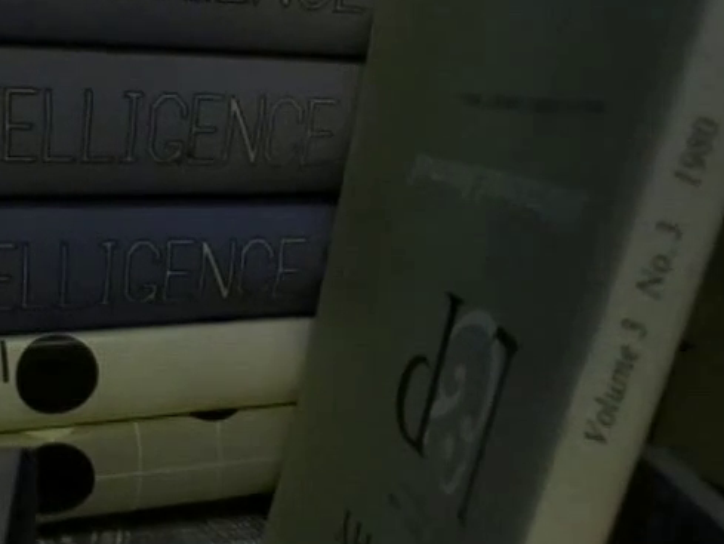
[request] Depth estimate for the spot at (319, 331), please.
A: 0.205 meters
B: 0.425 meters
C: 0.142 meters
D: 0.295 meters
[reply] D
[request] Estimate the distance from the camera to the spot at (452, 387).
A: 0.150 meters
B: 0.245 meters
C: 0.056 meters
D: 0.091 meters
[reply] B
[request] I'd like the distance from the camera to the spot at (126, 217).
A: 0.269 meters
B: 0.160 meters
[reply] A
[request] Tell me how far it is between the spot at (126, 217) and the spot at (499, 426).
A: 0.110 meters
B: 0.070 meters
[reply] A
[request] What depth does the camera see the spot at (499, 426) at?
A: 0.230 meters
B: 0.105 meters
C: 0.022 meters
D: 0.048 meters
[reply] A
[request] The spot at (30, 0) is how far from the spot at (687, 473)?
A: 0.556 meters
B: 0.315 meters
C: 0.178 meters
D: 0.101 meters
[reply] C
